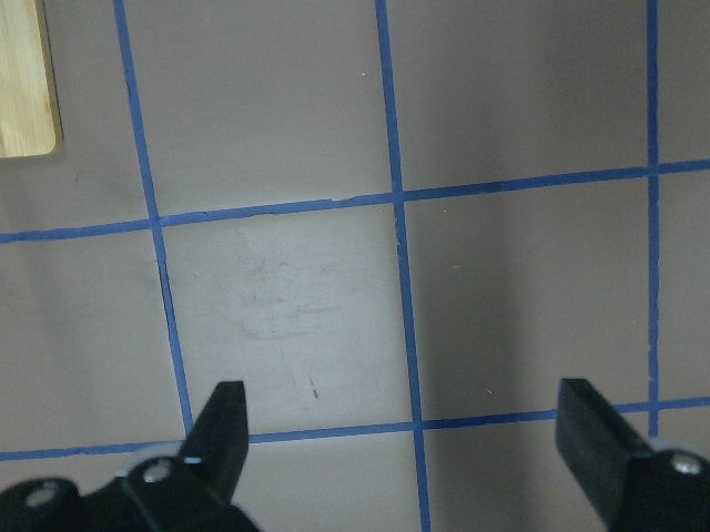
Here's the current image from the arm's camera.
lens-to-point (671, 58) distance: 18.4 inches
the table near (404, 442) z-depth: 21.4 inches
Euclidean distance the table near (404, 442) to point (574, 65): 15.9 inches
